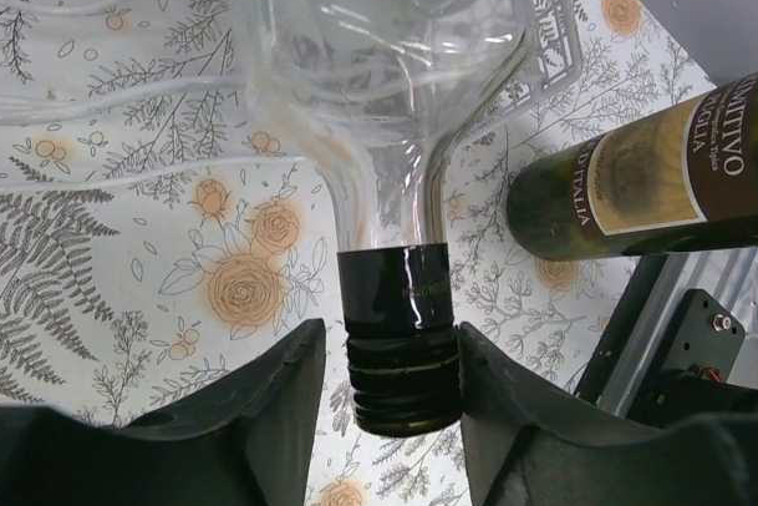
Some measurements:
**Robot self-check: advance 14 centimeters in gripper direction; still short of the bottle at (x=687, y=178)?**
no

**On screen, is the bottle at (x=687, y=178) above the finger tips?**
Yes.

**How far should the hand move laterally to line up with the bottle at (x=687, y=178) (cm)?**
Laterally, the bottle at (x=687, y=178) lies away from the gripper tips by 12.7 centimeters to the right.

